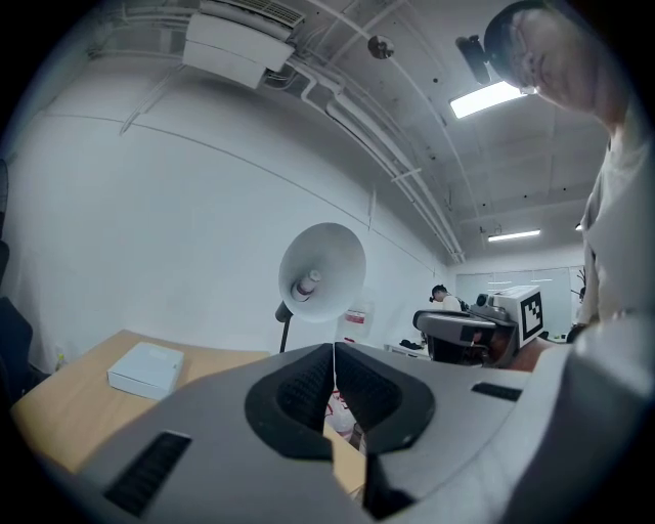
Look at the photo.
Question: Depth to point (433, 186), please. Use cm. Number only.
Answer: 235.6

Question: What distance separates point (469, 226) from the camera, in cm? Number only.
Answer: 342.4

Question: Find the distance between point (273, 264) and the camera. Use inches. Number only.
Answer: 44.6

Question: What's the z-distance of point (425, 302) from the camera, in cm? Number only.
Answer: 287.8

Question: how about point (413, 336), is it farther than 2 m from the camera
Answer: yes

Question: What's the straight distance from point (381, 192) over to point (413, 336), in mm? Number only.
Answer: 2531

